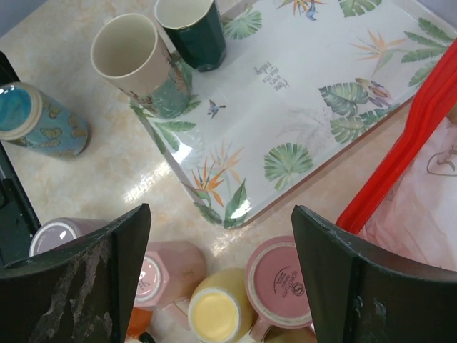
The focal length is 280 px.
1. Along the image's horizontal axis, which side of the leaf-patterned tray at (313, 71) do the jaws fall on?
Left
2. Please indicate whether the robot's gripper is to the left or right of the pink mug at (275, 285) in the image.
Left
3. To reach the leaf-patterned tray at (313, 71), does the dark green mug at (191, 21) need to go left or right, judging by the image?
Right
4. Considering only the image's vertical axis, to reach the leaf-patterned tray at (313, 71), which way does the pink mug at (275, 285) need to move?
Up
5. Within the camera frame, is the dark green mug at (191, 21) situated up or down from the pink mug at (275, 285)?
Up
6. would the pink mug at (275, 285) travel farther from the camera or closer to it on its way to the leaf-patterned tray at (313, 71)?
Farther
